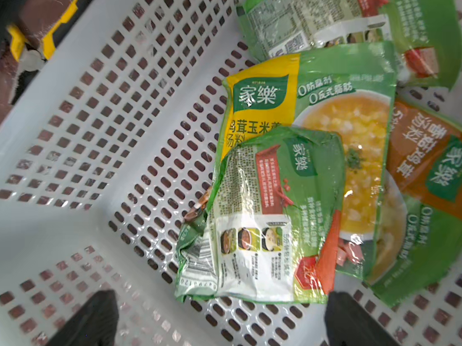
(1) Can you estimate how wide the packet at (267, 221) actually is (cm)?
Solution: around 9.8 centimetres
(2) How far back from the lens is the packet at (267, 221) (cm)?
Solution: around 21.3 centimetres
(3) Find the distance between the white holey basket and the camera. Give it in cm.
Solution: around 22.2 centimetres
